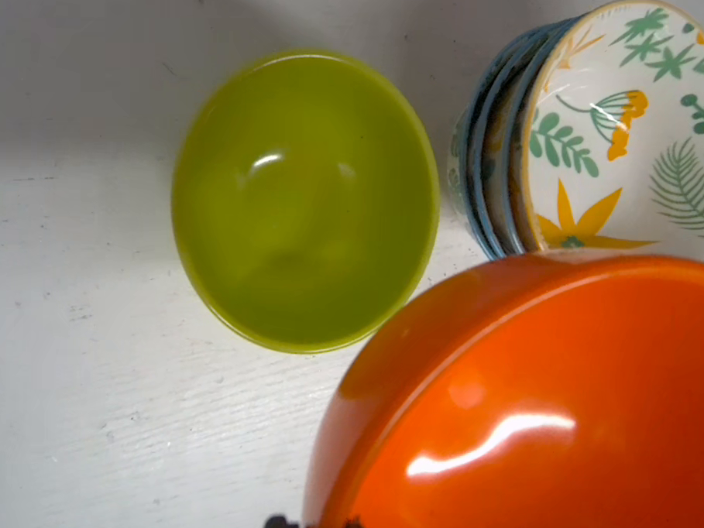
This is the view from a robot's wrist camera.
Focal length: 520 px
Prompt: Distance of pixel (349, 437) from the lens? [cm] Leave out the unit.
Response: 9

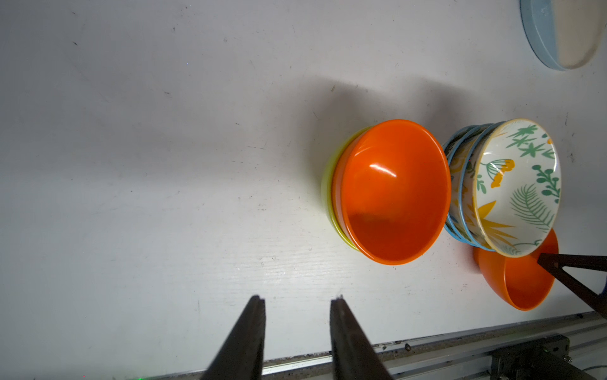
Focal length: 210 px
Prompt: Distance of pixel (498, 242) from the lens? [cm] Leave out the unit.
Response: 21

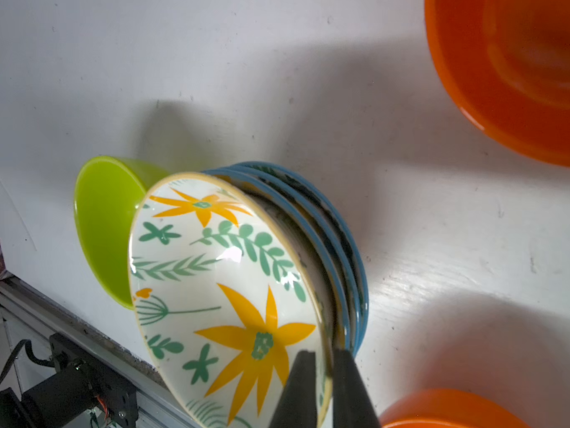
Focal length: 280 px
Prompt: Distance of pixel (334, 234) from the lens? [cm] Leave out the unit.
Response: 12

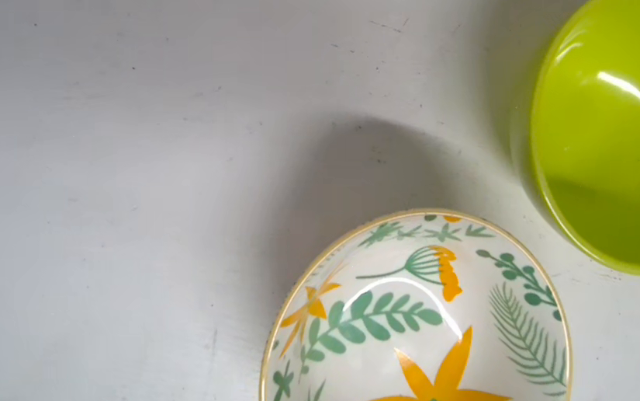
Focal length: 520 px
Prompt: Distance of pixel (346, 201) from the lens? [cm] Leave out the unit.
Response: 24

